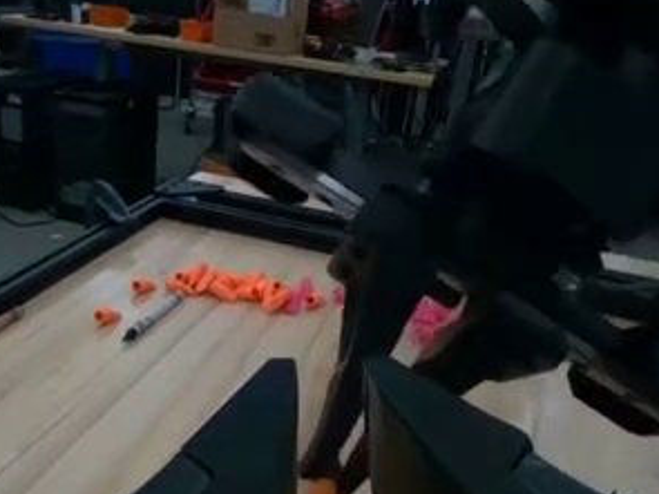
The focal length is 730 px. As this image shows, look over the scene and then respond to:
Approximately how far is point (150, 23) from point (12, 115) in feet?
2.299

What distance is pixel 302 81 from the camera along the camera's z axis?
3.006 metres

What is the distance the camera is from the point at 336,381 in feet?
0.763

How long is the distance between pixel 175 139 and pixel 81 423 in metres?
3.354

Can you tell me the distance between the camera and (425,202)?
0.755 feet

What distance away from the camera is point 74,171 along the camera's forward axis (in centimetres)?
298.1

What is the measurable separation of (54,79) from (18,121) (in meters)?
0.251

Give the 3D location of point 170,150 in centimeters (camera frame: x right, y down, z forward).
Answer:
(-78.0, -46.8, 350.7)

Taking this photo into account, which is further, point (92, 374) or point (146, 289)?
point (146, 289)

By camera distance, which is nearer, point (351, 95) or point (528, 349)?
point (528, 349)

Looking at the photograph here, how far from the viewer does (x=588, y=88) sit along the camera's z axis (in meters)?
0.191

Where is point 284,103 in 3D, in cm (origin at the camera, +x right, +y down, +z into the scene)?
(-1.4, -4.5, 22.8)

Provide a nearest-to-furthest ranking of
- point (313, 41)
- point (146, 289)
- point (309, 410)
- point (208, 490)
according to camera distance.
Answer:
1. point (208, 490)
2. point (309, 410)
3. point (146, 289)
4. point (313, 41)

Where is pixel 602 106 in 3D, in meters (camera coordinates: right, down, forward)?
(0.069, -0.036, 0.190)

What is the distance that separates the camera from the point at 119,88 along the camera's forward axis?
301.1 centimetres

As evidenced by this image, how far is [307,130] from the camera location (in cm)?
22.7

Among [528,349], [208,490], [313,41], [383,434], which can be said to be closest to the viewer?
[208,490]

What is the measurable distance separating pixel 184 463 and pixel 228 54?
2797 mm

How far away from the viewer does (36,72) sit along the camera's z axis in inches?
125.90

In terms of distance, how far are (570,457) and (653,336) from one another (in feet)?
0.873

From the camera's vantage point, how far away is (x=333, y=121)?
0.755ft

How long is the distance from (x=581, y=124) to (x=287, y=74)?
2.814 m

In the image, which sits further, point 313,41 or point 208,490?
point 313,41
